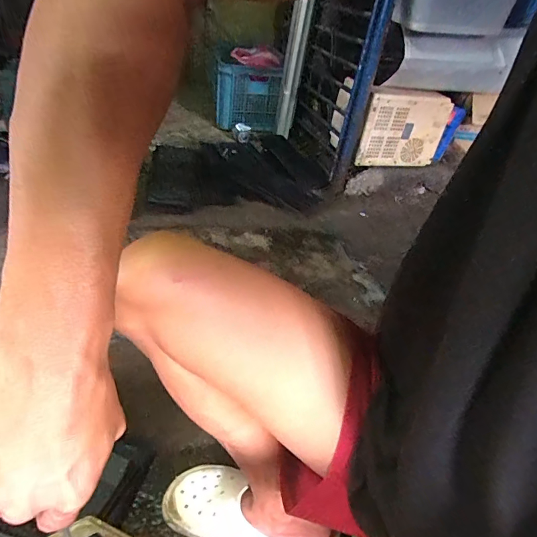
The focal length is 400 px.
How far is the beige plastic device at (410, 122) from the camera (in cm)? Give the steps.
Edge pixels: (354, 164), (453, 104)
Actual span ≈ 43.7 cm
Apparent span = √((453 - 354)² + (164 - 104)²) = 116 px
Depth = focal length × actual span / apparent span = 400 × 43.7 / 116 = 150.7 cm
